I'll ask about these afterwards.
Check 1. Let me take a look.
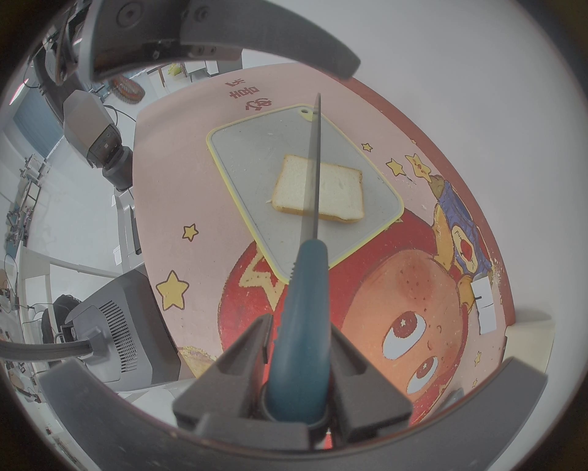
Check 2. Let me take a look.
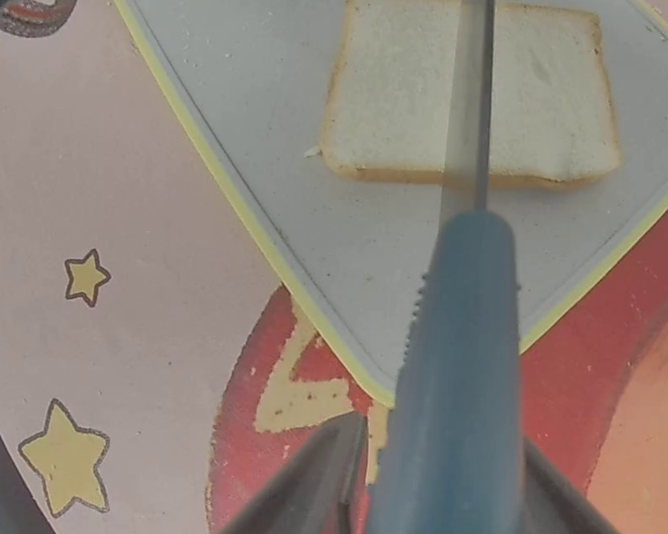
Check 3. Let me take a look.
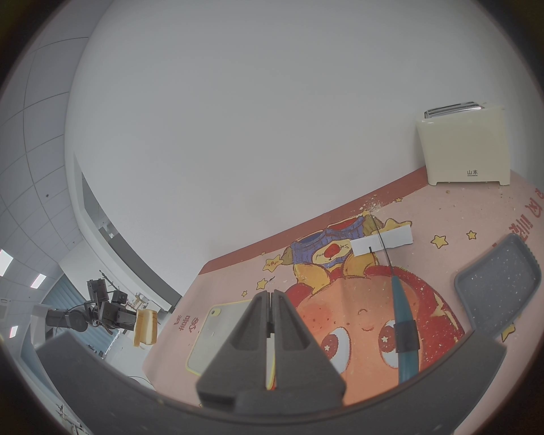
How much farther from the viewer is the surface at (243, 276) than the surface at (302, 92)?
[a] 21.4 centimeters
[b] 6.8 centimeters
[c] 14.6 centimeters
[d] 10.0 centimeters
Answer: [c]
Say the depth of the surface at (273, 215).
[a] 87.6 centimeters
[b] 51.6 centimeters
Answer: [b]
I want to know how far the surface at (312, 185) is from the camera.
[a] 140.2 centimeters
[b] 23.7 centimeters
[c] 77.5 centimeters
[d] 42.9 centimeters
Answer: [d]
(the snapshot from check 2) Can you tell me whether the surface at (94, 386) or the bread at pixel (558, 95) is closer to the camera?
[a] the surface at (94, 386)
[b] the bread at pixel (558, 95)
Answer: [b]
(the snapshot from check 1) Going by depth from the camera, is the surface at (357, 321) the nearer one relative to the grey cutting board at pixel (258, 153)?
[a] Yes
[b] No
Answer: [a]
